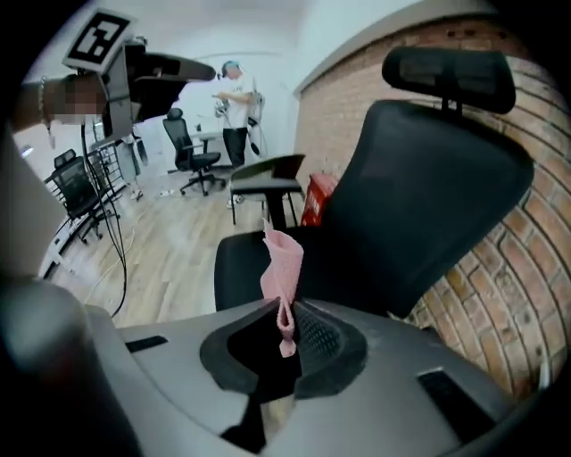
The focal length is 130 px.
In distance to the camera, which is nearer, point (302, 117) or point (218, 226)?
point (218, 226)

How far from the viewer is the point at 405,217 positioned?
29.6cm

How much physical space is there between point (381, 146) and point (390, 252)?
0.33m

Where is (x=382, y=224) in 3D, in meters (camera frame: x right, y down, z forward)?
(0.284, -0.014, 0.358)

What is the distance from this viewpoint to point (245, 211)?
146.8 centimetres

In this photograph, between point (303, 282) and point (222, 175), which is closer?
point (303, 282)

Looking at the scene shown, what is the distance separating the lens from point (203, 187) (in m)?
1.67

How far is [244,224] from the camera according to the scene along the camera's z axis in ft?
4.25

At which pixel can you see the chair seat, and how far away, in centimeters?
(238, 267), 41.4 centimeters

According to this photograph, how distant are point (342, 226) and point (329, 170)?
741 millimetres

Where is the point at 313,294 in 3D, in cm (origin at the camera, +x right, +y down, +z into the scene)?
(7.7, 19.7, 37.6)

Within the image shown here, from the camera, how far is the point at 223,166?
7.884 ft

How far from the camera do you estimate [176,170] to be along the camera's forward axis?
2289 millimetres

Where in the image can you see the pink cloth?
(282, 267)

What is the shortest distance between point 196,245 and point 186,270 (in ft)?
0.82

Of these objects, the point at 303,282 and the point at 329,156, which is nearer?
the point at 303,282

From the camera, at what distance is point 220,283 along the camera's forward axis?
0.37 metres

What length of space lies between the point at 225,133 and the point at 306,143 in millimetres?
1023

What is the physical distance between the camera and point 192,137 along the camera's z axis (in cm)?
159.6
